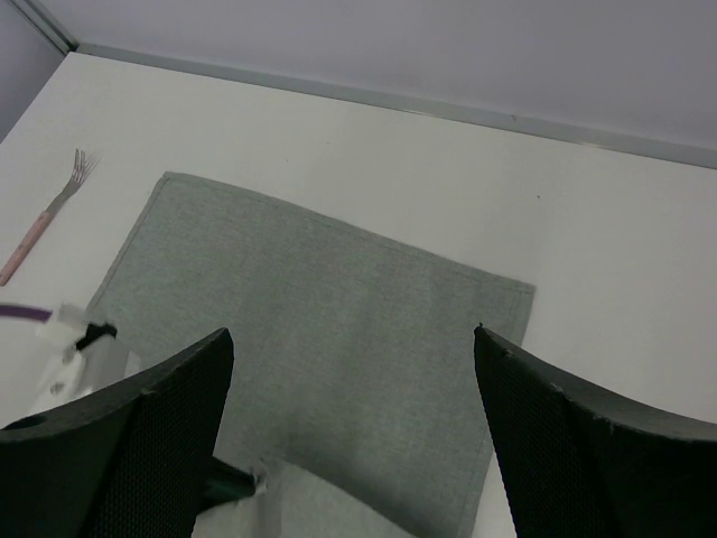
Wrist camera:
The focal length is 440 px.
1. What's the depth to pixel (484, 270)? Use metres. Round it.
About 0.46 metres.
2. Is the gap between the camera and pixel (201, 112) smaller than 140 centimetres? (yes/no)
Yes.
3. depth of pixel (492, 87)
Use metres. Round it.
About 0.51 metres.
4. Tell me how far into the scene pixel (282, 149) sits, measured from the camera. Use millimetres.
About 577 millimetres.
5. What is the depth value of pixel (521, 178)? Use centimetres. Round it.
About 49 centimetres.
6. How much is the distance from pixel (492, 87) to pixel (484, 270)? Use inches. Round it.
About 9 inches.
